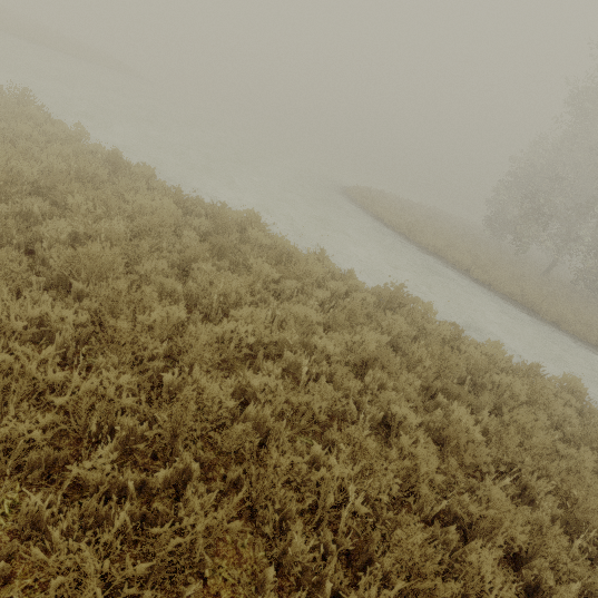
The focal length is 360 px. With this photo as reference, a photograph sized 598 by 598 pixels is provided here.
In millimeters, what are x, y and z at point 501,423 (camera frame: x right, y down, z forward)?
(3207, 1954, 5585)

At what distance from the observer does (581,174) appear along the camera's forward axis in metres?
26.9

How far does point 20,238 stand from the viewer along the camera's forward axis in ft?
16.2

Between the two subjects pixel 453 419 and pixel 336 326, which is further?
pixel 336 326

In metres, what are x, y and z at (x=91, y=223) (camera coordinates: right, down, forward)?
(-3.38, -1.26, 5.94)

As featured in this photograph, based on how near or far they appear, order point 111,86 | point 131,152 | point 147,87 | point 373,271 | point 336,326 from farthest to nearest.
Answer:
point 147,87 > point 111,86 > point 131,152 > point 373,271 > point 336,326

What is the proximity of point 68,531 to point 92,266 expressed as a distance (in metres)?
3.22

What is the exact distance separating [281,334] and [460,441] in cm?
273

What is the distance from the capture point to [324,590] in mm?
2747

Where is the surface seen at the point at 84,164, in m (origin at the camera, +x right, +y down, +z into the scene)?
(-4.41, -2.80, 7.42)

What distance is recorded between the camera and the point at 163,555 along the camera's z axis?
2.57 m

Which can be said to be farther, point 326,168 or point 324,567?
point 326,168

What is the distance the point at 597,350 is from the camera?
556 inches

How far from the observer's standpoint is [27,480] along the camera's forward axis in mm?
2902

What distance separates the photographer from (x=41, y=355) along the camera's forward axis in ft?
10.3

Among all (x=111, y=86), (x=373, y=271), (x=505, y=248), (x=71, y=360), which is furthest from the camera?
(x=505, y=248)

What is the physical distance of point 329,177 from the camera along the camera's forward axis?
29.3 meters

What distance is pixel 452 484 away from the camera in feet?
13.9

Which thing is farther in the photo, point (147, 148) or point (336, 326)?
point (147, 148)

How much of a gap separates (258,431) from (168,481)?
105 cm

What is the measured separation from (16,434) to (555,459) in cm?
732

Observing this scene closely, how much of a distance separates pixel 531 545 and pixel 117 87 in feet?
107
